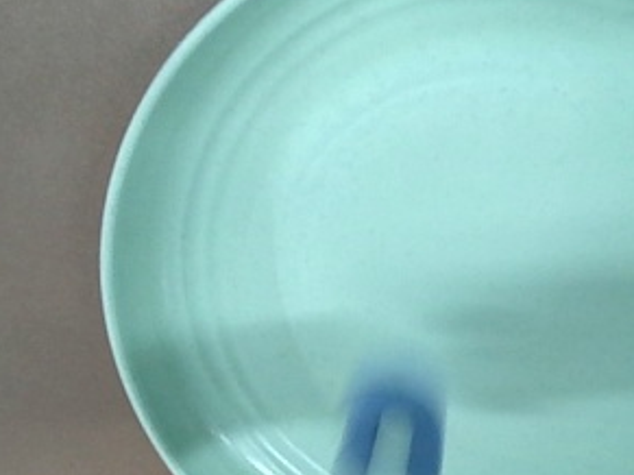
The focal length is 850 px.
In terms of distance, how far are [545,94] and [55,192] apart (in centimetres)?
14.0

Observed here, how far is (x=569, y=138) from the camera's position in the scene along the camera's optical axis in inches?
8.00

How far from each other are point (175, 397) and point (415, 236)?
0.082m

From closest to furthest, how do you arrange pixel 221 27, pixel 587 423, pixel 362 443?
pixel 221 27 → pixel 587 423 → pixel 362 443

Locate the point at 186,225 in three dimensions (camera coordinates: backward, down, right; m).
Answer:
(-0.229, -0.003, -0.034)

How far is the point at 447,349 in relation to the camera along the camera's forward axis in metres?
0.232

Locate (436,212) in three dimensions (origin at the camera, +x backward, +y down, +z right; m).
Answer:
(-0.219, -0.006, 0.032)

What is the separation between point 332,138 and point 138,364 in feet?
0.266

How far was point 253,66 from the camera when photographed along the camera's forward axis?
8.22 inches

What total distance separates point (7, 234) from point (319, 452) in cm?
11.1

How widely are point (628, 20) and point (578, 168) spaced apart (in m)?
0.038

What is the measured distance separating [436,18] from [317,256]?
7.2cm

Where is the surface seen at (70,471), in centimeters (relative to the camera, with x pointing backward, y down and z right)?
(-28.8, 7.8, -8.0)

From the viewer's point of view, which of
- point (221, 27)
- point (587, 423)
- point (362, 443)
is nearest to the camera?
point (221, 27)

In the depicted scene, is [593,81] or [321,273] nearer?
[593,81]

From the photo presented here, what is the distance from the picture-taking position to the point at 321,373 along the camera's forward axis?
24.4 centimetres

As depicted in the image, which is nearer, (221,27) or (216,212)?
(221,27)

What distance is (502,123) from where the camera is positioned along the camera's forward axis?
20.6 centimetres

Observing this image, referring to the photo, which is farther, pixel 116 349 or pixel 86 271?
pixel 86 271

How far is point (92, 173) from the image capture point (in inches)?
9.64

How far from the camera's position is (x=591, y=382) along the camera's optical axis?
225 mm

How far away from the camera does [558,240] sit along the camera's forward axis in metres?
0.213

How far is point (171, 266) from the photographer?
0.233 meters
